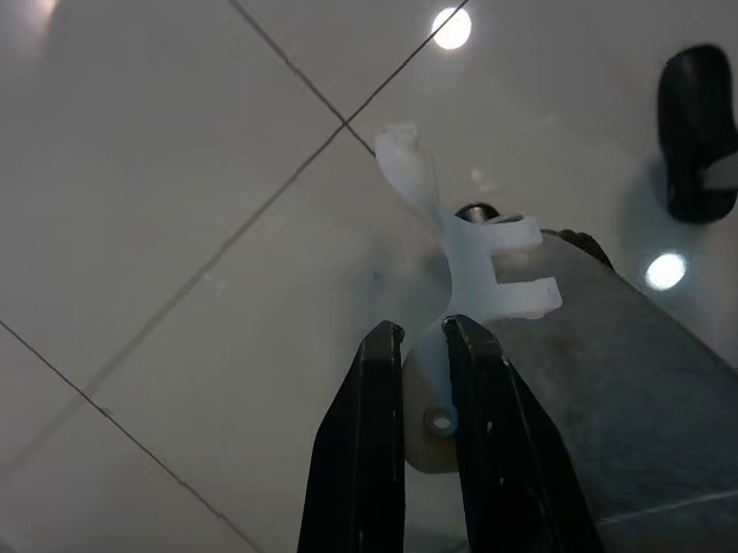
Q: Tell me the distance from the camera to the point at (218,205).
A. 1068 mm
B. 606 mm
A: B
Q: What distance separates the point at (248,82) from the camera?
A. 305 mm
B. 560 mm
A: B
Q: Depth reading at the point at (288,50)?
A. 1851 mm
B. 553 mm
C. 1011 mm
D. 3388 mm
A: B
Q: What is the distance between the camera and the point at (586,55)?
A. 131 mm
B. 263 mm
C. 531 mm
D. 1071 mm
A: C
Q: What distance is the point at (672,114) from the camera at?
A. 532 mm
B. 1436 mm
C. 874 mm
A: A
